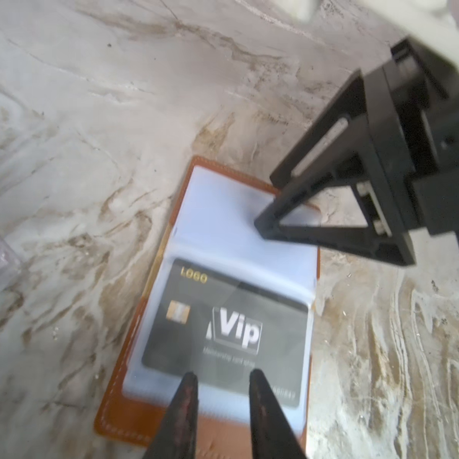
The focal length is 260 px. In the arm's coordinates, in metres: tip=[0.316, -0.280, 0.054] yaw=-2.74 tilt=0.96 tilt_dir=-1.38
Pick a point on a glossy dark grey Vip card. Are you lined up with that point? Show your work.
Glossy dark grey Vip card: at (230, 330)
Going straight down, the gripper lands at: (196, 388)
Offset right in the picture ≈ 0.015 m
Offset up in the picture ≈ 0.026 m
Picture right, in the arm's axes = (cos(yaw), sin(yaw)) = (cos(-2.74), sin(-2.74)) = (-0.920, -0.391)
Picture up, in the arm's axes = (-sin(yaw), cos(yaw)) = (0.391, -0.920)
Move = offset right × picture right + offset up × picture up = 0.015 × (-0.920, -0.391) + 0.026 × (0.391, -0.920) = (-0.004, -0.030) m
Goal = tip + move = (0.316, -0.280) + (-0.004, -0.030) = (0.312, -0.310) m
Distance to move = √((-0.004)² + (-0.030)²) = 0.030 m
Lined up (within 0.02 m)? 0.030 ≥ 0.02, so no
